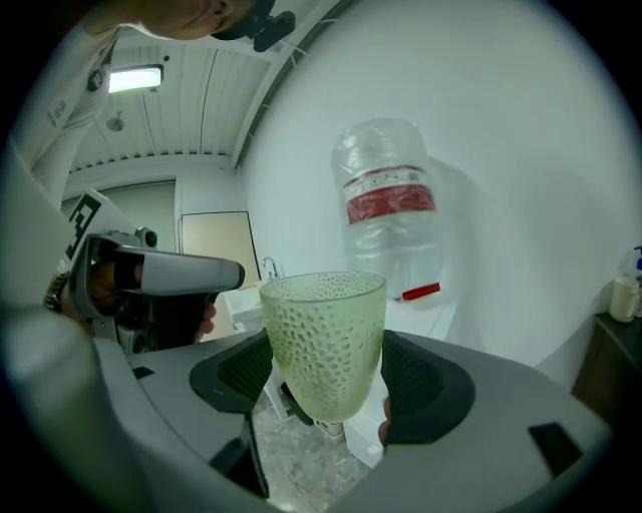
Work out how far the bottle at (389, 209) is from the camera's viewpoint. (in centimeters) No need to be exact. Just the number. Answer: 27
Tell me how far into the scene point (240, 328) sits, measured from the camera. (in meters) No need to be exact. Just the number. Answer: 0.65
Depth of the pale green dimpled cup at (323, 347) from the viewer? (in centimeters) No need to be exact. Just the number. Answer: 6
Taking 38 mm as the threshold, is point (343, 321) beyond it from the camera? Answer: Yes.
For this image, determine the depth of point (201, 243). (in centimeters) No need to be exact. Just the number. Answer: 152
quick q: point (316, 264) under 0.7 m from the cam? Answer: No.
